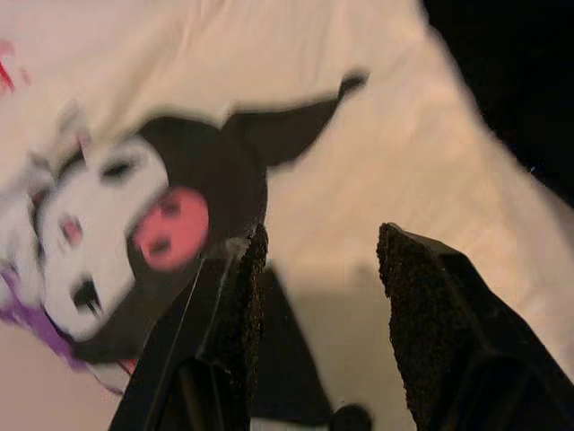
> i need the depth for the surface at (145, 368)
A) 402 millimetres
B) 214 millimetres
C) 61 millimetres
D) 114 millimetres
C) 61 millimetres
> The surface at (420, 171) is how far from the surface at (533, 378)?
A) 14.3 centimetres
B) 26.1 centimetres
A) 14.3 centimetres
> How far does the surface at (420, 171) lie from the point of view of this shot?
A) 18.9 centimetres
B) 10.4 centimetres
A) 18.9 centimetres
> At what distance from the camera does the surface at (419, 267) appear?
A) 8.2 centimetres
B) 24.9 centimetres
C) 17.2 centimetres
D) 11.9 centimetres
A) 8.2 centimetres
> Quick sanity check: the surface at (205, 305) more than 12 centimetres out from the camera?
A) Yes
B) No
B) No
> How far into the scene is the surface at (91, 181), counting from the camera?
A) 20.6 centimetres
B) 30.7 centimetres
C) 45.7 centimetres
A) 20.6 centimetres
